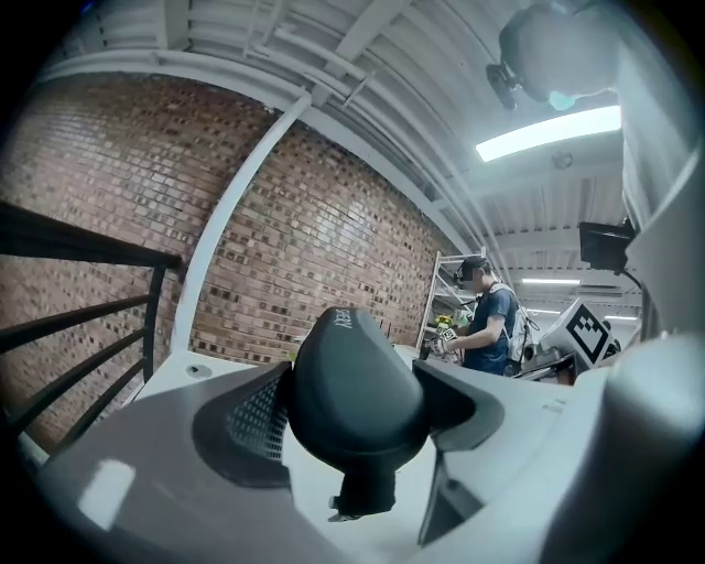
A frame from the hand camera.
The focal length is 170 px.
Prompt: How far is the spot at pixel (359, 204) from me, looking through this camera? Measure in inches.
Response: I'd estimate 54.0 in.

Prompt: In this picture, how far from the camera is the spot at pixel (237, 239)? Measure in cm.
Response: 89.8 cm.

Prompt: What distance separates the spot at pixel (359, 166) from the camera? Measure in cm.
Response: About 136.2 cm from the camera.

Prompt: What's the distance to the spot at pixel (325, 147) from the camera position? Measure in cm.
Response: Close to 117.8 cm.

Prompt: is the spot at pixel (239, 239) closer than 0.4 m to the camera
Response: no

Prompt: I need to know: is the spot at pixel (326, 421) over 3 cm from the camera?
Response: yes

